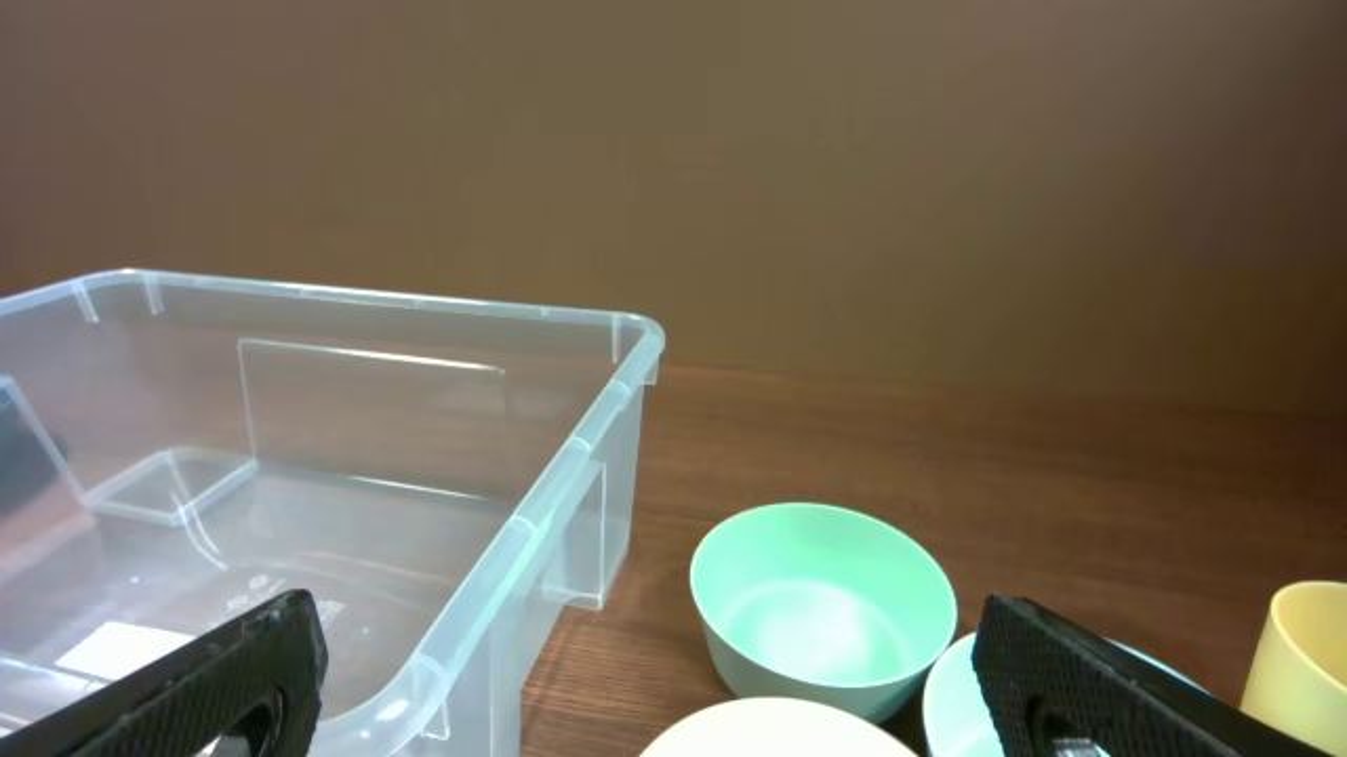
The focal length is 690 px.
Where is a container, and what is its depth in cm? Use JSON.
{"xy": [358, 444], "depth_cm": 44.8}
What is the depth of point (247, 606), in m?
0.351
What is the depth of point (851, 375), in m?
0.625
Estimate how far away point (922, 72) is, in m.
0.512
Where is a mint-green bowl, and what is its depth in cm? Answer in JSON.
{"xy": [821, 589], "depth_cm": 36.3}
